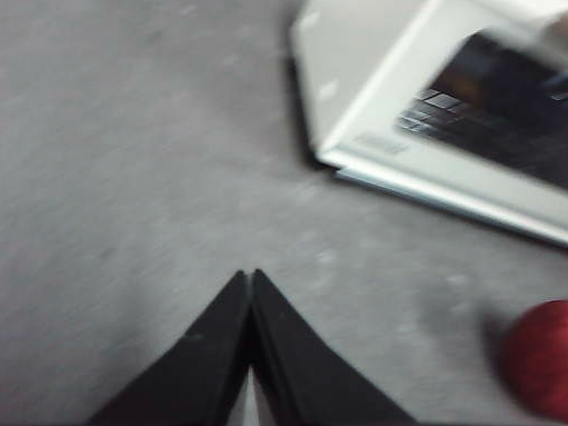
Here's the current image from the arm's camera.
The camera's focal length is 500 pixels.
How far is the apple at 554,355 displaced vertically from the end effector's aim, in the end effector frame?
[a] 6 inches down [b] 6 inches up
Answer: [a]
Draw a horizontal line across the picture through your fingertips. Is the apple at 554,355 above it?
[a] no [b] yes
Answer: [a]
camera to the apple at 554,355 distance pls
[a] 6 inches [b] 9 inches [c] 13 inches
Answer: [c]
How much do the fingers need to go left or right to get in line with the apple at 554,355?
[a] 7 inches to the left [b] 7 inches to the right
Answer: [b]
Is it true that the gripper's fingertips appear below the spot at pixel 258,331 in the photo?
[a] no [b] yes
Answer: [a]
